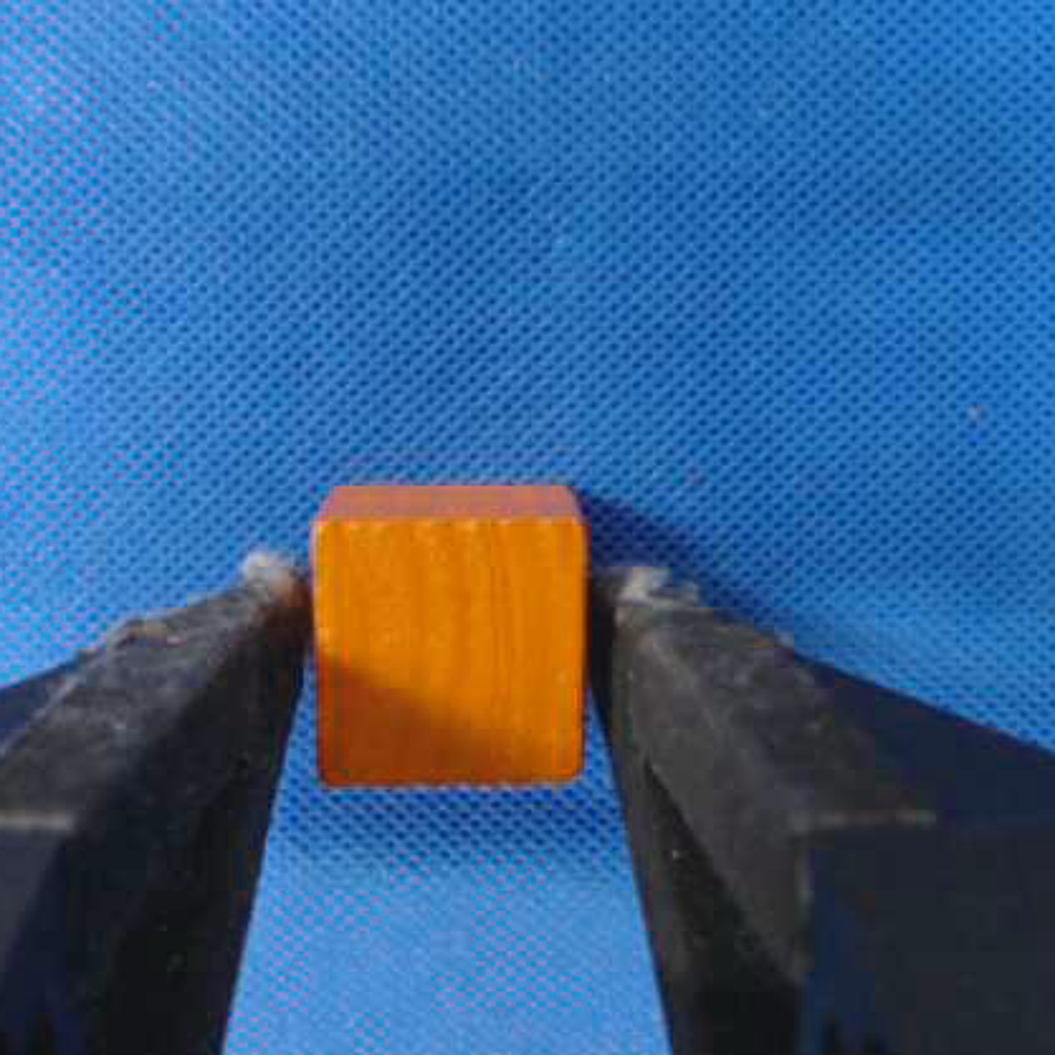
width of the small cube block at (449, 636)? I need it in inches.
My estimate is 1.1 in.
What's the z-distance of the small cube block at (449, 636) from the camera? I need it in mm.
It's roughly 164 mm from the lens.
